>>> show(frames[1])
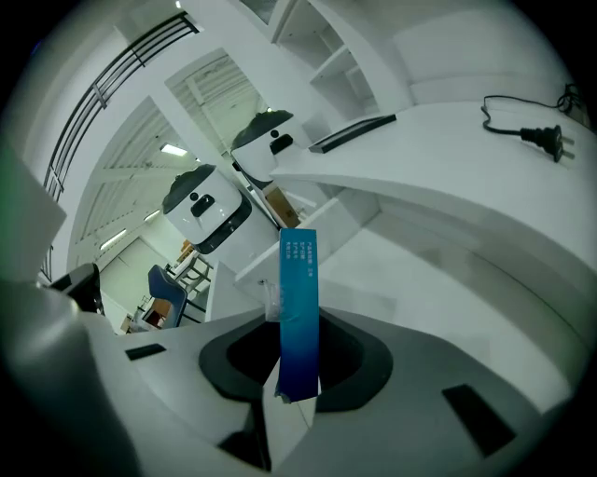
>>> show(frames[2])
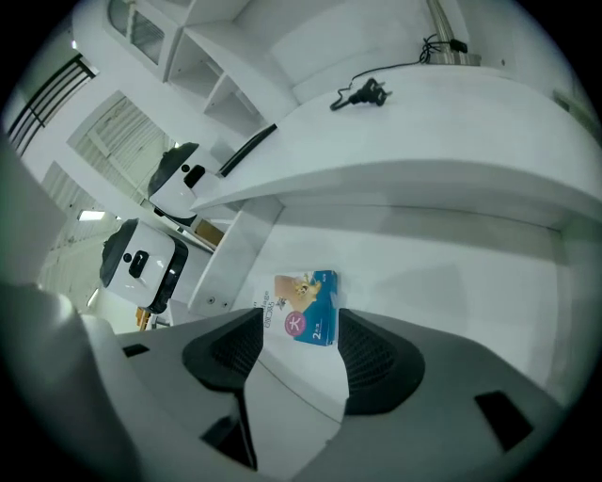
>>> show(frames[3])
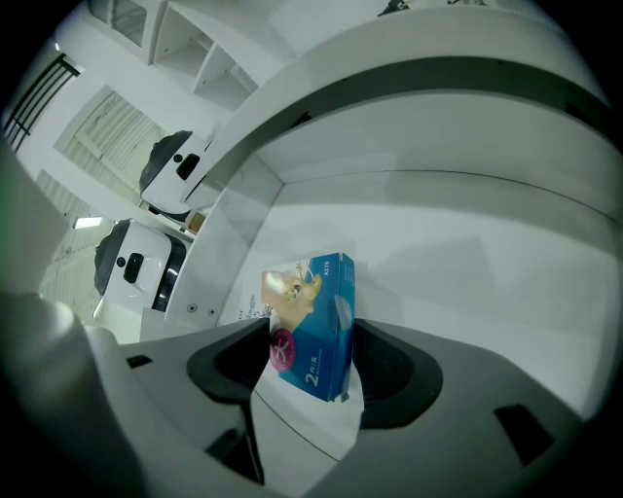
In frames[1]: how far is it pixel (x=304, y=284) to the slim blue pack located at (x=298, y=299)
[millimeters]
Pixel (x=304, y=284) and the slim blue pack located at (x=298, y=299) are 10 mm apart.
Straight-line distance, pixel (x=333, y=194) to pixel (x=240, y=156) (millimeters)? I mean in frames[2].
The actual distance between pixel (x=333, y=194) and pixel (x=240, y=156) is close to 265 mm.
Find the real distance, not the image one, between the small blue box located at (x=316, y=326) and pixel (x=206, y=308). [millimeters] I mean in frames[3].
The Euclidean distance from the small blue box located at (x=316, y=326) to pixel (x=206, y=308) measures 203 mm.
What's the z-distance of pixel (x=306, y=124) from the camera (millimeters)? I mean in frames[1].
The distance from the camera to pixel (x=306, y=124) is 978 mm.
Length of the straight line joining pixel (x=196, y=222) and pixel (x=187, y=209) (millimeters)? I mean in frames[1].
The distance of pixel (x=196, y=222) from pixel (x=187, y=209) is about 102 mm.
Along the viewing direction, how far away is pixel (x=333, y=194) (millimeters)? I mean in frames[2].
Pixel (x=333, y=194) sits 227 mm from the camera.
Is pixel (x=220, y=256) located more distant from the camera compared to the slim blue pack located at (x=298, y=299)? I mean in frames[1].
yes
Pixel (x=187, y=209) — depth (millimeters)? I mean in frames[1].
The image puts pixel (x=187, y=209) at a depth of 743 mm.
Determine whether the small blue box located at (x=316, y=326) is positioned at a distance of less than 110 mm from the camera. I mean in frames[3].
yes
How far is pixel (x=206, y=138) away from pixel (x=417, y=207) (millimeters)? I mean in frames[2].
The 3D distance between pixel (x=206, y=138) and pixel (x=417, y=207) comes to 1413 mm.
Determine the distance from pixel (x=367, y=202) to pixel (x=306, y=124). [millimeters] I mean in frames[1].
The segment joining pixel (x=367, y=202) and pixel (x=306, y=124) has a length of 1159 mm.
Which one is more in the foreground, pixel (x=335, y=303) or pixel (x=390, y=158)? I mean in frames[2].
Comparing pixel (x=335, y=303) and pixel (x=390, y=158), the smaller distance from the camera belongs to pixel (x=390, y=158).
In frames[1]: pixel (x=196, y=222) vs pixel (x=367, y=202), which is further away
Between pixel (x=196, y=222) and pixel (x=367, y=202), the object deeper in the scene is pixel (x=196, y=222).
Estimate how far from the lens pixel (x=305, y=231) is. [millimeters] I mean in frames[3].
The estimated depth of pixel (x=305, y=231) from the camera is 183 mm.
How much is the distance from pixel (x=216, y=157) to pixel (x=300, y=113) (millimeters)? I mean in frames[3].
Between pixel (x=216, y=157) and pixel (x=300, y=113), the distance is 272 mm.
